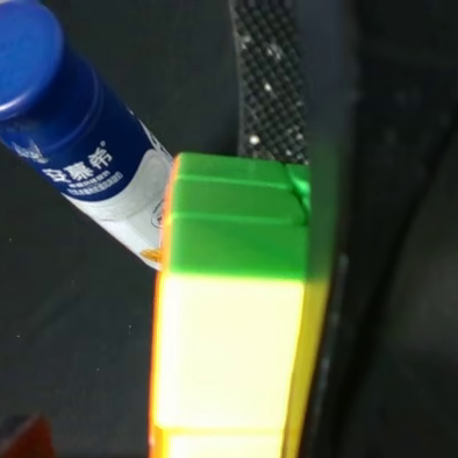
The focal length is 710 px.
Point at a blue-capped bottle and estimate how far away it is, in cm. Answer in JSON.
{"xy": [13, 76], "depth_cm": 24.2}
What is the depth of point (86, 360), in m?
0.414
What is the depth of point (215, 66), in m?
0.455
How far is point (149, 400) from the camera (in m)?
0.381
